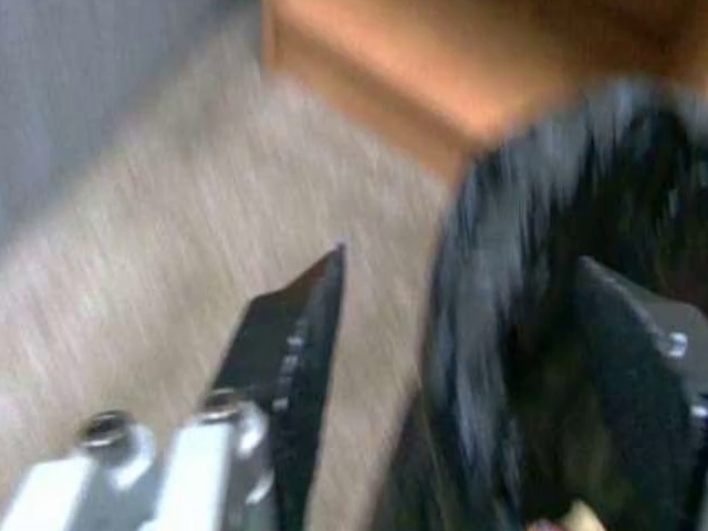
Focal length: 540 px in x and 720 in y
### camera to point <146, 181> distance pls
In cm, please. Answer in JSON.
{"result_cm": 48.6}

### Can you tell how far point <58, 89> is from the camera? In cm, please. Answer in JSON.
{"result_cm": 42.2}

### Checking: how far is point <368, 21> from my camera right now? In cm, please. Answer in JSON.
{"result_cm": 55.0}

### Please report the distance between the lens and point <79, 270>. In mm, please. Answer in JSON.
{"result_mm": 434}

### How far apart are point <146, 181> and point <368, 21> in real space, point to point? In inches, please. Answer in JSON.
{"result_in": 9.5}

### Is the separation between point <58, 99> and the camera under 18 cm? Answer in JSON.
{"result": false}

